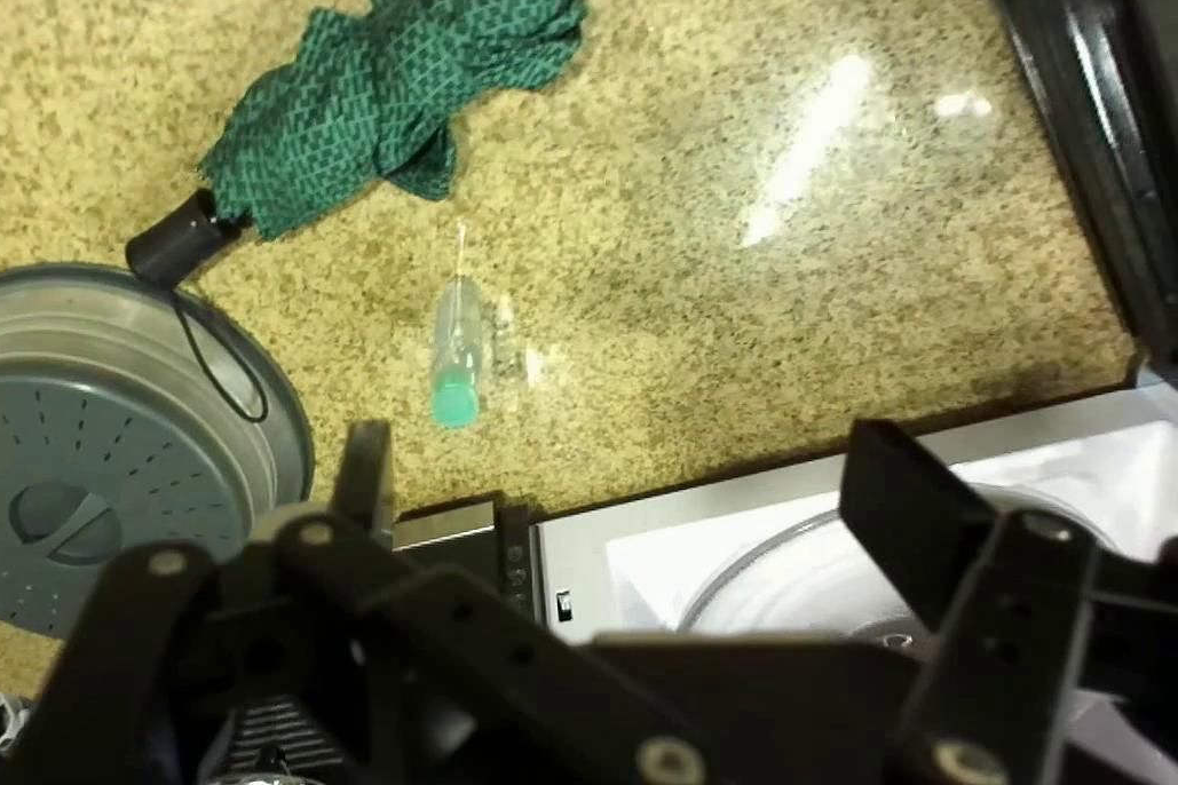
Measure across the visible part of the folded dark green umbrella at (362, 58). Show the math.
True size ≈ 9.2 cm
Edge pixels: (312, 12), (455, 144)
Size in the image = √((455 − 312)² + (144 − 12)²) = 195 px
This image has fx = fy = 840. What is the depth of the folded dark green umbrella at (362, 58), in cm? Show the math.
Distance = focal length × true size ÷ size in the image = 840 × 9.2 ÷ 195 = 39.6 cm
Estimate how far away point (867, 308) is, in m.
0.509
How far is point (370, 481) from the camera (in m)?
0.133
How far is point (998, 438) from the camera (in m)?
0.515
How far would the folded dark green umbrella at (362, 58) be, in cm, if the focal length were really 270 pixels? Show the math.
Distance = focal length × true size ÷ size in the image = 270 × 9.2 ÷ 195 = 12.7 cm
